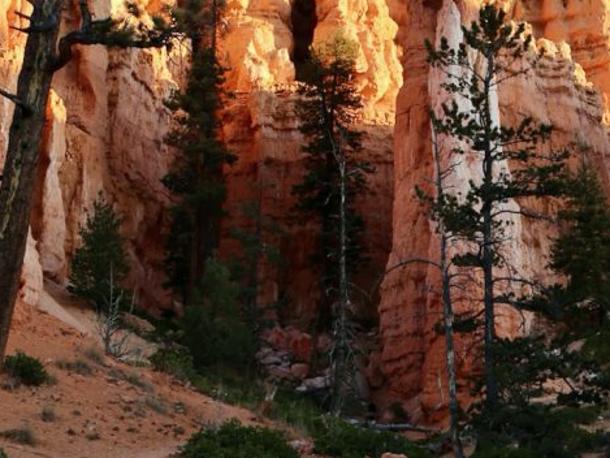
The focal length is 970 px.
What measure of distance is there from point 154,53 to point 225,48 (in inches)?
159

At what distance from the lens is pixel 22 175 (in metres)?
11.9

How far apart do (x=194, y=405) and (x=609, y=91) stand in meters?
41.9

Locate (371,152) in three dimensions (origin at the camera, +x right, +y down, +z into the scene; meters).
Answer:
(3.05, -3.49, 44.13)

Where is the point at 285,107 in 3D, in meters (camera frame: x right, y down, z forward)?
(-0.91, -5.74, 45.59)

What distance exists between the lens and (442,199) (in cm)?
2072

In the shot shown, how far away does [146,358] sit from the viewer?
26.8 metres

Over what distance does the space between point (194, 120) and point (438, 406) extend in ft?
58.3

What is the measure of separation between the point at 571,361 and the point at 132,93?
28188 mm

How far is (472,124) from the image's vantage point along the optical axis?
21279 mm

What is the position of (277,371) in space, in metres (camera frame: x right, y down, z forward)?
(-0.93, 4.96, 34.26)

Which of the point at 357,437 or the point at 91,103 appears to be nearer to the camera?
the point at 357,437

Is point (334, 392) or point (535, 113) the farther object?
point (535, 113)

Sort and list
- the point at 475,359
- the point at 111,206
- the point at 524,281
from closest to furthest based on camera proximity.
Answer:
1. the point at 524,281
2. the point at 475,359
3. the point at 111,206

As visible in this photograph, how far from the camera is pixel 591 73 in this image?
5574 centimetres

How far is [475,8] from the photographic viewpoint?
136 feet

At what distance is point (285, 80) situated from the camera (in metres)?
48.6

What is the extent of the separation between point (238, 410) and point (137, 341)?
29.6ft

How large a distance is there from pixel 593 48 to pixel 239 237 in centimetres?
2940

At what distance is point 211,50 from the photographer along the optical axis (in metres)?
42.8

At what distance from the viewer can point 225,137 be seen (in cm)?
4618

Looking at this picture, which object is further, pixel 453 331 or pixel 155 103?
pixel 155 103

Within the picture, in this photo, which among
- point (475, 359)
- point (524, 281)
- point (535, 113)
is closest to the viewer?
point (524, 281)
